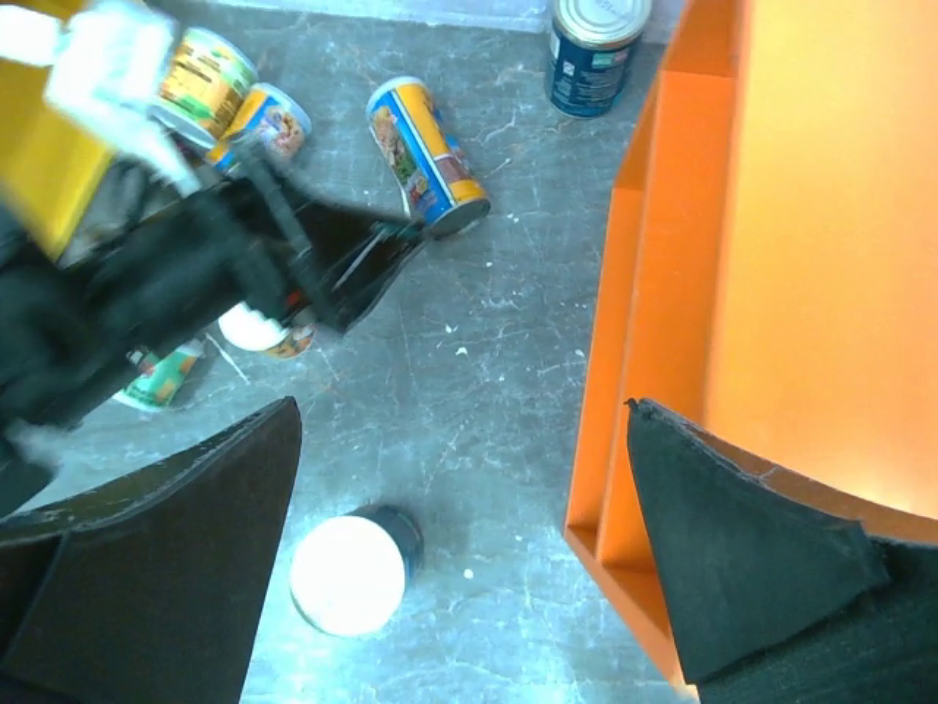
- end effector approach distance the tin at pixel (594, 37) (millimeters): 424
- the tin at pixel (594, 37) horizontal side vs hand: right
